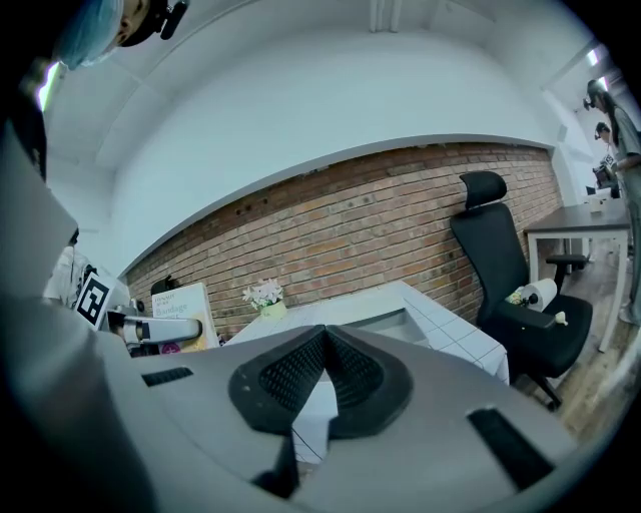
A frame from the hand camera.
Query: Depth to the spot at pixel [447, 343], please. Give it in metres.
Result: 0.237 metres.
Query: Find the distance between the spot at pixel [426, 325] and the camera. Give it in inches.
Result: 12.8 inches.
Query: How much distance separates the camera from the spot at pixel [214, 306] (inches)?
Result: 35.9 inches.
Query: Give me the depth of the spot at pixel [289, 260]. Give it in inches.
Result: 32.2 inches.
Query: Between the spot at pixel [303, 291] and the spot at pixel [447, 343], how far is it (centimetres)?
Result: 68.3 centimetres.
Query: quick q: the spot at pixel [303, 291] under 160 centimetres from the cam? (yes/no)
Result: Yes.
